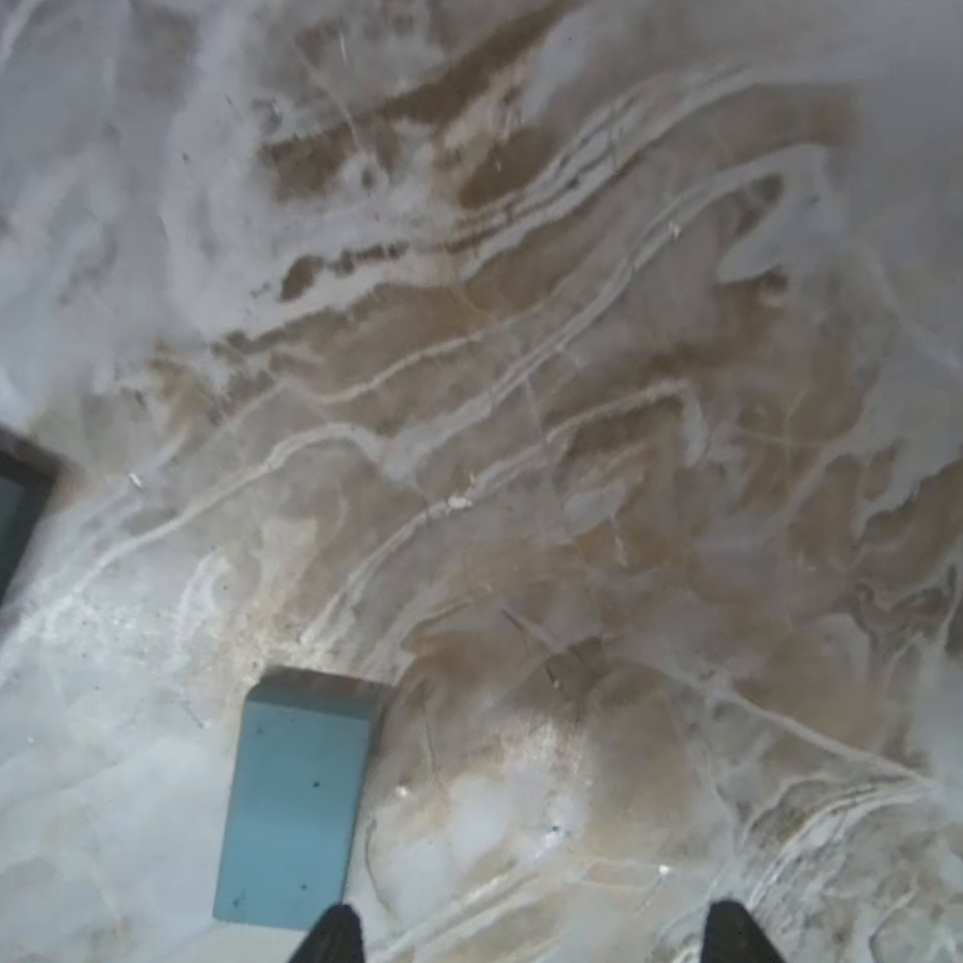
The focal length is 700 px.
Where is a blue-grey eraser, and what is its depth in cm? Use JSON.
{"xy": [312, 714], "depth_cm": 13.5}
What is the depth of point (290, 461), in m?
0.14
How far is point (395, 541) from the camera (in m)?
0.14
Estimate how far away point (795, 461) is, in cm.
14.7
